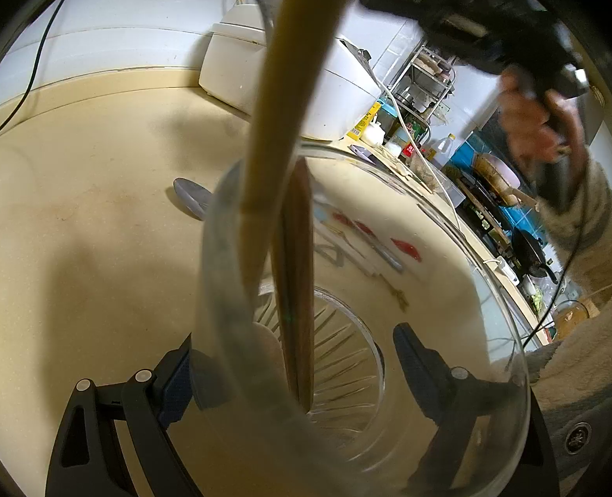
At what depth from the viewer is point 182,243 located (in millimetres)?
144

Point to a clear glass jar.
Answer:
(214, 292)

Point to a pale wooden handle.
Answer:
[280,105]

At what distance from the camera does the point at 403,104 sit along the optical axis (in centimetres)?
72.4

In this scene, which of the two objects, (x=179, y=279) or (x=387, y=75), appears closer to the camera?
(x=179, y=279)

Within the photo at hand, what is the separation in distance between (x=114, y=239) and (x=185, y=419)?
0.115 m

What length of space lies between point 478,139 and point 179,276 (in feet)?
4.935

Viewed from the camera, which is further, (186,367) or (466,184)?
(466,184)

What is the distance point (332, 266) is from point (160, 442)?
182 mm

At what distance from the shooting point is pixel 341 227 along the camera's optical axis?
257 mm

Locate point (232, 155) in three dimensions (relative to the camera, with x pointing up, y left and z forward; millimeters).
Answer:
(108, 84, 253)

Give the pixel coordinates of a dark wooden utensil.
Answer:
(296, 269)

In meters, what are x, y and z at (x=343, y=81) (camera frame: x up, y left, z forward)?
(0.241, -0.055, 0.283)

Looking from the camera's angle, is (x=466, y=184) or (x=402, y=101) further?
(x=466, y=184)

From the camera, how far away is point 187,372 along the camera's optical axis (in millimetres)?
73

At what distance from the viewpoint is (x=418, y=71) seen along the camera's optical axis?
64.1cm

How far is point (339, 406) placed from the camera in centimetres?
11.6

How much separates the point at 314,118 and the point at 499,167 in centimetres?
93.0

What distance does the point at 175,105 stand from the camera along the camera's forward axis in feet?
0.938

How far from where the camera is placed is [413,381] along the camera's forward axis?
73 mm
